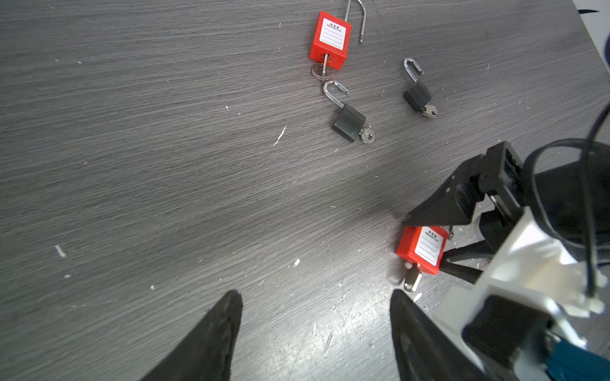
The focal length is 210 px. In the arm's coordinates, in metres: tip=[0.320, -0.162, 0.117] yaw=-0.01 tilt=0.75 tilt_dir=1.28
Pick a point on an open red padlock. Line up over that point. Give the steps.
Open red padlock: at (328, 39)
Where the gripper would land: (281, 271)
Error right in the image: about 0.038 m
Error up in the image: about 0.220 m
Image right, in the arm's axes = (cos(yaw), sin(yaw)) = (cos(-0.01), sin(-0.01)) = (1.000, -0.010)
Image up, in the arm's axes = (-sin(yaw), cos(yaw)) = (0.010, 1.000)
Move = error right * image right + error up * image up = 0.038 * (1.000, -0.010) + 0.220 * (0.010, 1.000) = (0.040, 0.220) m
New position = tip + move = (0.320, -0.162) + (0.040, 0.220) = (0.360, 0.058) m
Distance to move = sqrt(0.040^2 + 0.220^2) = 0.224 m
Lined up before moving (within 0.02 m)? 0.224 >= 0.02, so no
